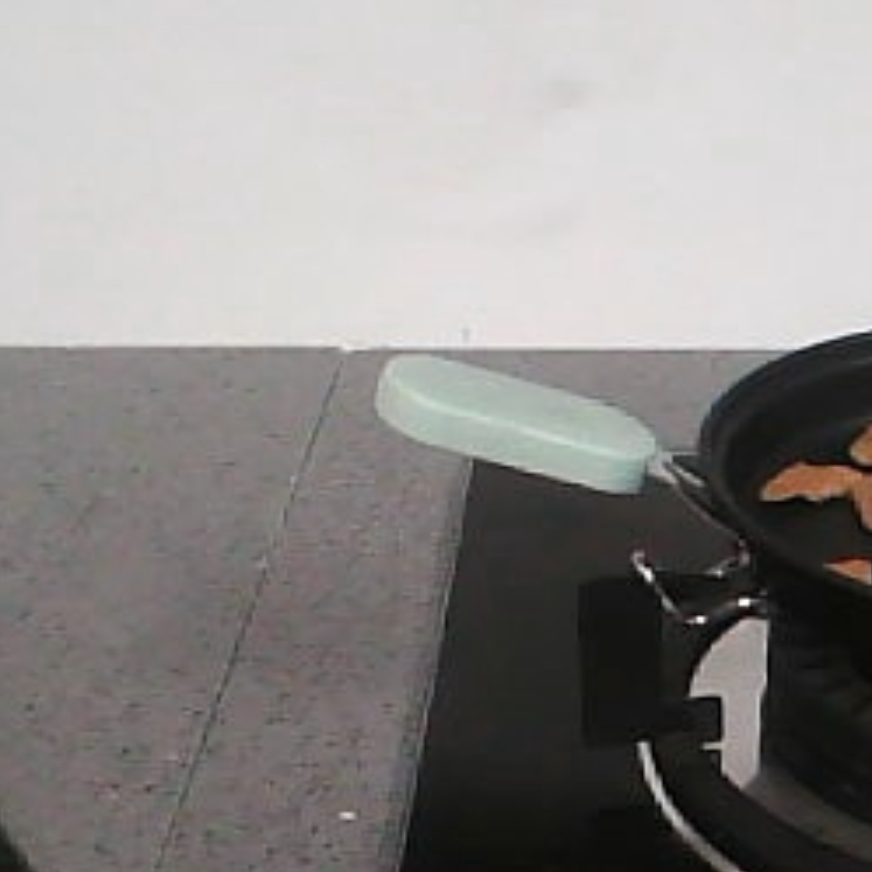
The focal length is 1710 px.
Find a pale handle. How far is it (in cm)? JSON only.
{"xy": [450, 404], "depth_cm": 37.9}
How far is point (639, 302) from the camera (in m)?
0.691
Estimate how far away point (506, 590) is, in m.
0.533
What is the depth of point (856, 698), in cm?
42.1
